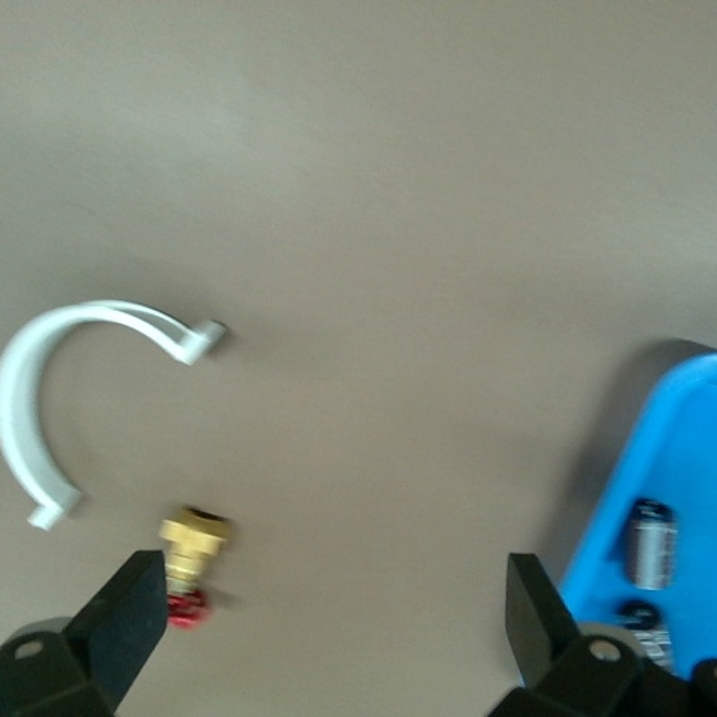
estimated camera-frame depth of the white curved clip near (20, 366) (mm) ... 382
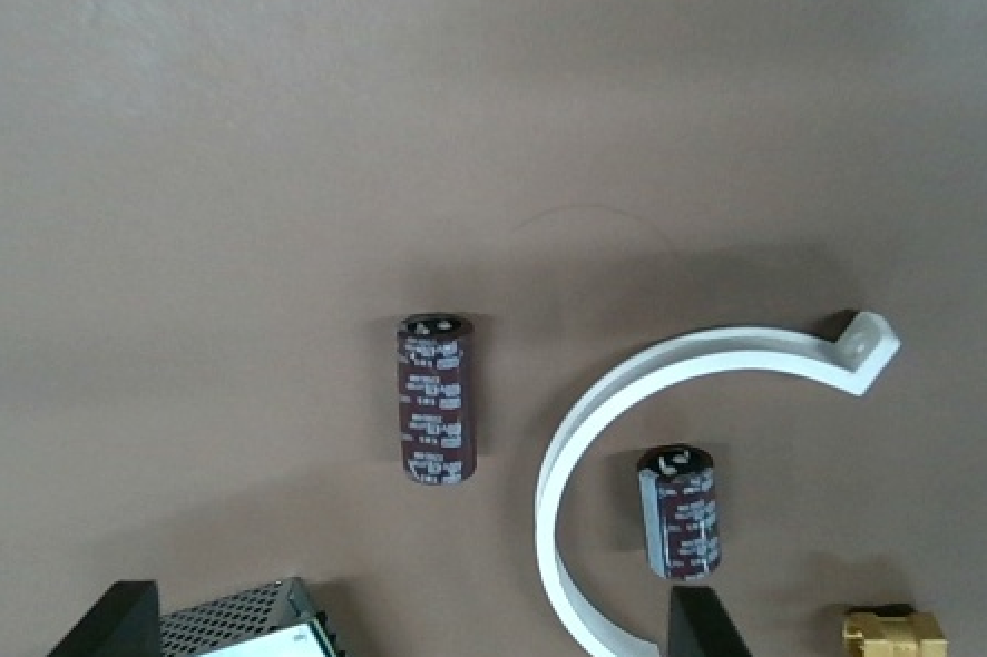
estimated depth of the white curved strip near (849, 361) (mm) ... 323
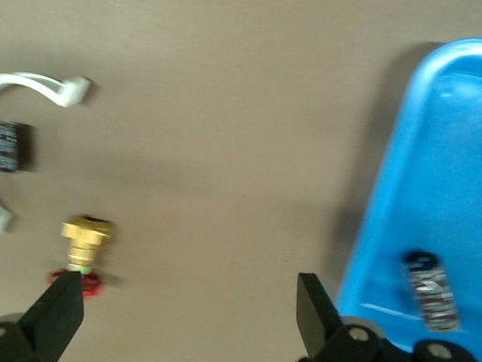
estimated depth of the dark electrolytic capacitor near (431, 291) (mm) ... 294
